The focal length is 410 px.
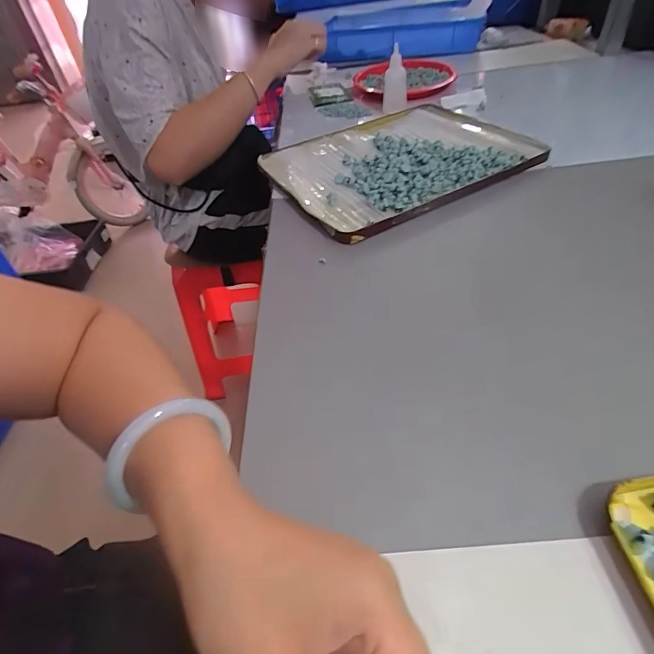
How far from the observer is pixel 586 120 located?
2.838ft

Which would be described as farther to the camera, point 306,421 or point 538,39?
point 538,39

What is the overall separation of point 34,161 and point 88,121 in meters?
0.331

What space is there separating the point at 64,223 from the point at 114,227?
0.269 metres

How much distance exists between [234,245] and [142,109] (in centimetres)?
35.3

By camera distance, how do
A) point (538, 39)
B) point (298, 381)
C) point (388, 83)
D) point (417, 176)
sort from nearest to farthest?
point (417, 176) < point (298, 381) < point (388, 83) < point (538, 39)

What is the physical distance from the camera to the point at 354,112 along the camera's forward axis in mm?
670

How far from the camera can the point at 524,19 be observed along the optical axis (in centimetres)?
99.1

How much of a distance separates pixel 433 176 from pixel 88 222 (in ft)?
6.966

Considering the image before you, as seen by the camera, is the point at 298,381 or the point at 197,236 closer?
the point at 298,381

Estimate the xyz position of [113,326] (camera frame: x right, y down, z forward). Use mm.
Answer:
(-145, 0, 279)

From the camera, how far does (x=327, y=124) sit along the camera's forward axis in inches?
27.86

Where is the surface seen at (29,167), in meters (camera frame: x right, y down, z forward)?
(-1.471, -0.790, 2.024)

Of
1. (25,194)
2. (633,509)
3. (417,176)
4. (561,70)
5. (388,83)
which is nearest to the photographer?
(633,509)

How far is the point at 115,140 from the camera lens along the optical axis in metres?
0.797

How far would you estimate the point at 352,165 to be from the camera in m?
0.522

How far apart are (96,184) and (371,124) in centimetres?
190.2

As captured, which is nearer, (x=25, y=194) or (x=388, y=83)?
(x=388, y=83)

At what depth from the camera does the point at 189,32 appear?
762 mm

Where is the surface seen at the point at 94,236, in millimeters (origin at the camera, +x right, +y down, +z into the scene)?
(-1176, -457, 2073)

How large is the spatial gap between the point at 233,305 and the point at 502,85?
992mm

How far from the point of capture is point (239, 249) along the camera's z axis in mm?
944

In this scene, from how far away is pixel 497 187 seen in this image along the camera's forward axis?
469 mm
